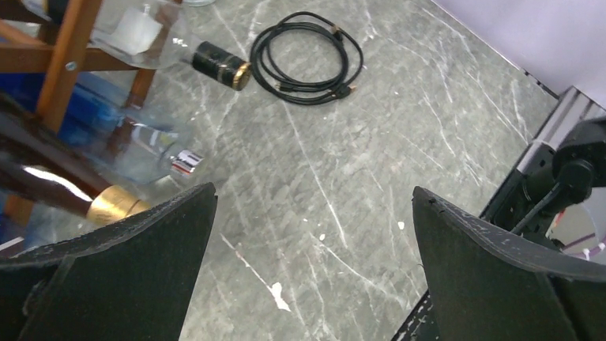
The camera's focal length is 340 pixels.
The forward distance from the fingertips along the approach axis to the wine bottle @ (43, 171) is 2.2in.
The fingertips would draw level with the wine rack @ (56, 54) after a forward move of 5.6in.
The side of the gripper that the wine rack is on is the left.
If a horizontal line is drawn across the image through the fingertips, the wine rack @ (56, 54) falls above it.
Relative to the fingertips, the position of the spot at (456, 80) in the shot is higher.
